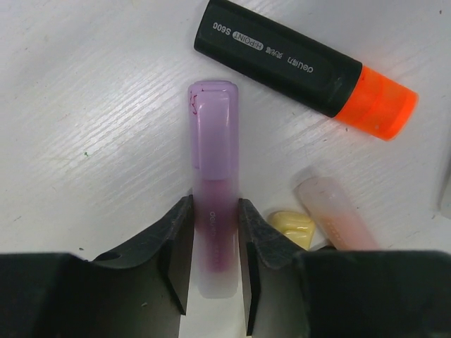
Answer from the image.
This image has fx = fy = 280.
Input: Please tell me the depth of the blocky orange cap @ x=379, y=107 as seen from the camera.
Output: about 126 mm
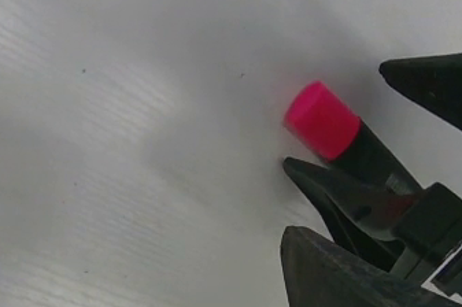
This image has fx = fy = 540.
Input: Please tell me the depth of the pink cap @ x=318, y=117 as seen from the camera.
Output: about 259 mm
